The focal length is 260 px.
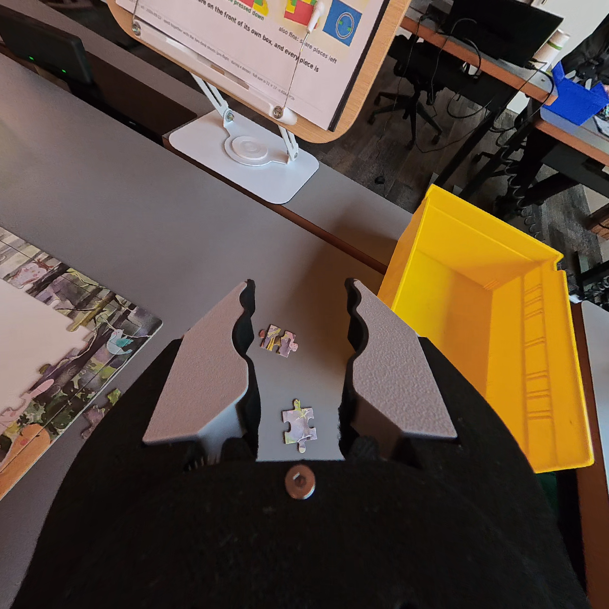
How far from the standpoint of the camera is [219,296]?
0.317 metres

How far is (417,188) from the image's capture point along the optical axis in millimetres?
1848

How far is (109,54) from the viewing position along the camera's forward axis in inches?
19.25

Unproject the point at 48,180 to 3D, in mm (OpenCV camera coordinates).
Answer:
(-331, -160, 331)

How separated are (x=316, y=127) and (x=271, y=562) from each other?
35.1 centimetres

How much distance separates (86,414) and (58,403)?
0.085 feet

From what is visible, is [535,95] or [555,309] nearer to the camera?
[555,309]

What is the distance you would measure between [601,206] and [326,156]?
270.9 cm

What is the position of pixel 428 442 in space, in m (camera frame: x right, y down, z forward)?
(0.030, 0.033, 0.061)

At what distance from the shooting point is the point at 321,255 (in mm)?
388

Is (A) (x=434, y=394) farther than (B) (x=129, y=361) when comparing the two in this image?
No

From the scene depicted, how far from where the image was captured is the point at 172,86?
0.493m

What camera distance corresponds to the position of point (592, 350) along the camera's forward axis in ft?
1.350

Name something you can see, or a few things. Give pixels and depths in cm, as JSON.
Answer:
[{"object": "grey table", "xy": [132, 211], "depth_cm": 34.1}, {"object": "partly built puzzle", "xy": [66, 332], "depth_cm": 25.6}, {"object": "white stand", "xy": [247, 161], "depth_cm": 43.3}, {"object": "instruction board", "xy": [263, 49], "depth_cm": 26.9}]

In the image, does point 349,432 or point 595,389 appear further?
point 595,389

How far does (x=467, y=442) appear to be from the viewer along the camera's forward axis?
61 mm

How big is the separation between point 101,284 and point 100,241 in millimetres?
63

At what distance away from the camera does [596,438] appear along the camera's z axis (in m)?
0.336
